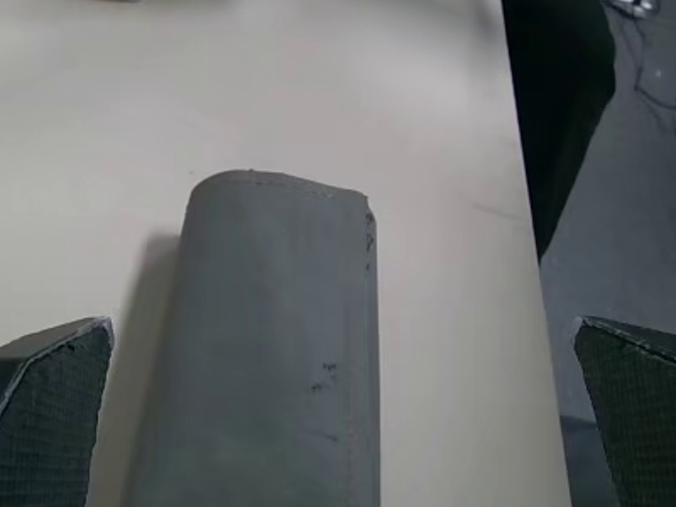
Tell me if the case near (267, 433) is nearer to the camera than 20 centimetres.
Yes
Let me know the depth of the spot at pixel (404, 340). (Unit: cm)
Somewhere near 21.2 centimetres.
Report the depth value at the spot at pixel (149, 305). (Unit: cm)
It's about 19.6 centimetres away.
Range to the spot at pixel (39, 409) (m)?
The camera is 0.072 metres from the spot at pixel (39, 409).
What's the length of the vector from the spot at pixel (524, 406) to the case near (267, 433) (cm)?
Straight line: 9.7 centimetres.
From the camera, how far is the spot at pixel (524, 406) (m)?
Somewhere near 0.206 metres.
